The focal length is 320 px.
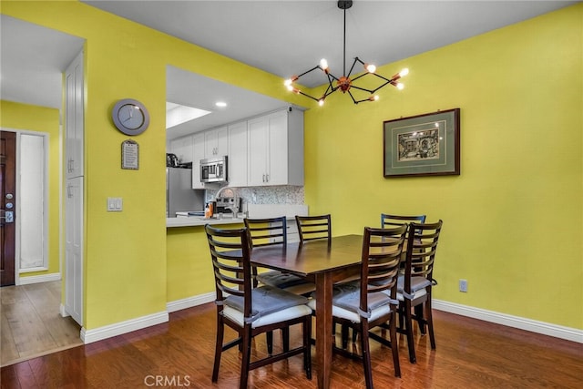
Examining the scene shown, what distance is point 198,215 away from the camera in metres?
5.55

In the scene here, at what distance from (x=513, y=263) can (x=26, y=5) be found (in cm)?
433

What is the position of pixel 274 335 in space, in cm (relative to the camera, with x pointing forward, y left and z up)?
(267, 14, -116)

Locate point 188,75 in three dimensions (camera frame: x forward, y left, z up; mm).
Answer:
(3223, 1026, 1185)

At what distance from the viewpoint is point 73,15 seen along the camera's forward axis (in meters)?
2.50

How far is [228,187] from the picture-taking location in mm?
5055

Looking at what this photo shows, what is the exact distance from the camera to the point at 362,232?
3.96 metres

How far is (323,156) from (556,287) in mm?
2731

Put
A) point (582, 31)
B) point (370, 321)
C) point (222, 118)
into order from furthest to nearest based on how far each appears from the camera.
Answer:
point (222, 118)
point (582, 31)
point (370, 321)

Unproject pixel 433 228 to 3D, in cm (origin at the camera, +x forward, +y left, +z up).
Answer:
(226, -99, -23)

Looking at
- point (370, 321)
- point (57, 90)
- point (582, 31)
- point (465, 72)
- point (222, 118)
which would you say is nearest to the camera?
point (370, 321)

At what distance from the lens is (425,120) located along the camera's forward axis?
334cm

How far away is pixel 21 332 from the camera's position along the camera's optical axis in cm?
274

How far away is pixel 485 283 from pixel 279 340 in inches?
77.8

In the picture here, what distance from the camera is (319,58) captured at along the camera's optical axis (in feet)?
11.6

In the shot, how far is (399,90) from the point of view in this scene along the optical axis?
11.7ft

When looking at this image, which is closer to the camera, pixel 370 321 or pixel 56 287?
pixel 370 321

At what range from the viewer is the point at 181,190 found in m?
5.93

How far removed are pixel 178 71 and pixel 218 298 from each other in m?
2.23

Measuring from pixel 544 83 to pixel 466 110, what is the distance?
0.60 meters

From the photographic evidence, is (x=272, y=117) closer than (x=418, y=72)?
No

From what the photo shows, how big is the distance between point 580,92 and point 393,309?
7.52 ft

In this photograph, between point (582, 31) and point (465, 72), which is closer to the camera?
point (582, 31)
